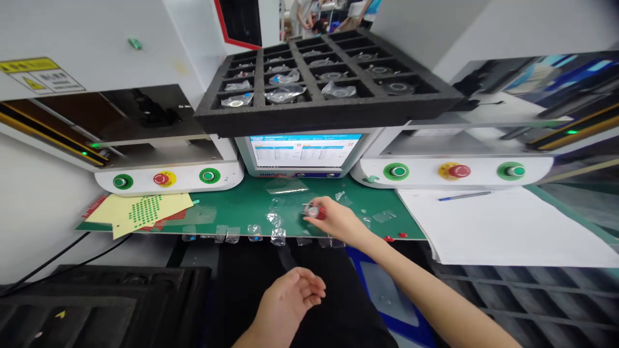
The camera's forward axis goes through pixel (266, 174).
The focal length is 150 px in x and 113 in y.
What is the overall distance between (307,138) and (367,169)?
0.213 meters

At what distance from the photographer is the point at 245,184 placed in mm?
475

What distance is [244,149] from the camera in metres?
0.355

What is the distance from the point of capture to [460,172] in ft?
1.179

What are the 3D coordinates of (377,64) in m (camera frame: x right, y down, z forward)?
(0.174, -0.229, 0.243)

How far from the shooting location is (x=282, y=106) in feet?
0.620

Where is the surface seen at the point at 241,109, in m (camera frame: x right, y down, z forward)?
(-0.031, -0.107, 0.192)

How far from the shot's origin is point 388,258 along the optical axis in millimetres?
234

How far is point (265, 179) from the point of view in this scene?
0.476 meters

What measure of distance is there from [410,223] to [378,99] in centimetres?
38.1

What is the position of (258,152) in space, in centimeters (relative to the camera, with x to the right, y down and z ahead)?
(-1.9, -6.8, 36.1)

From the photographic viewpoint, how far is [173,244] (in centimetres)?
80.2

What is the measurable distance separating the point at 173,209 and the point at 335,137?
0.471 metres

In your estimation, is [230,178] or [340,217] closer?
[340,217]

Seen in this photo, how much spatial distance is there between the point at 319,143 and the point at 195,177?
0.344 metres

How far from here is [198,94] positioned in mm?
242

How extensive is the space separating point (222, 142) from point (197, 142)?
6.54 inches

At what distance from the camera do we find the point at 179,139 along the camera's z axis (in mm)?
463

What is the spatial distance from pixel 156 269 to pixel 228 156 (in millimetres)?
383
